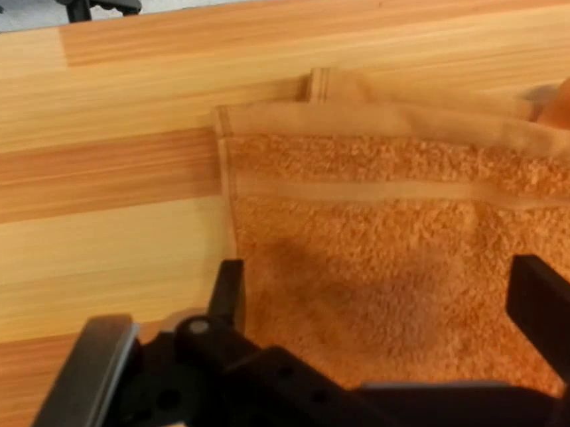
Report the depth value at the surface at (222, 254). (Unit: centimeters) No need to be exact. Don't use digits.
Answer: Twenty-two centimetres
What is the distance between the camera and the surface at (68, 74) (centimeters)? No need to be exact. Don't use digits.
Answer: Twenty centimetres
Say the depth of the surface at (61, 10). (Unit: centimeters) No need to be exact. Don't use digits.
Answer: Seventy-two centimetres
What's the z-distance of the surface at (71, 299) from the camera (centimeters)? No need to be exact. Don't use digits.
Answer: Twenty-three centimetres
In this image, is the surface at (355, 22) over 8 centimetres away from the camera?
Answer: Yes
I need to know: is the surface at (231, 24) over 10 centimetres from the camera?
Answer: Yes
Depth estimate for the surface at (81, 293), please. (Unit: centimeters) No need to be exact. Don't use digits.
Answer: Twenty-three centimetres
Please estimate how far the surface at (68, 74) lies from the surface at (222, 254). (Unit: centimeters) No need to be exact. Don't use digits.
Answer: Ten centimetres
